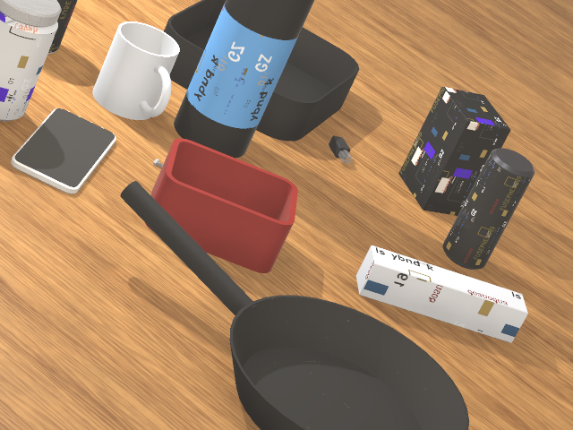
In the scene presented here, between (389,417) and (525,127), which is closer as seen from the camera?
(389,417)

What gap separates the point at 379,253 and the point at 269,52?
0.254 m

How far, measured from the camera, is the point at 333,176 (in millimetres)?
2231

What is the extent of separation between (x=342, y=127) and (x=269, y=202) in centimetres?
33.1

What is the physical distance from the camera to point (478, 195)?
2133mm

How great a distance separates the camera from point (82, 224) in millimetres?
1920

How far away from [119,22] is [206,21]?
12.6 centimetres

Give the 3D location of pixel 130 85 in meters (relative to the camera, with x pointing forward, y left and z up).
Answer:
(2.128, 0.171, 0.141)

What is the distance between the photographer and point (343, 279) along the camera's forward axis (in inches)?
80.15

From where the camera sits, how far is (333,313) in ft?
6.206

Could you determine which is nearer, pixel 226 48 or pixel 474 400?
pixel 474 400

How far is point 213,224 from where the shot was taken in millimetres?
1954

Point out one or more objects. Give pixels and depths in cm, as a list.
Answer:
- box (440,294): 202.7 cm
- bin (221,217): 195.0 cm

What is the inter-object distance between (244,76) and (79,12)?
31.5cm

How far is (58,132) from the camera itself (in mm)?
2042

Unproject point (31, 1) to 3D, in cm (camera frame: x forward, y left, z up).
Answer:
(198.6, 26.0, 21.8)

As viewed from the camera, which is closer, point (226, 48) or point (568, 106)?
point (226, 48)

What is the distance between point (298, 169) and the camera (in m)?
2.210
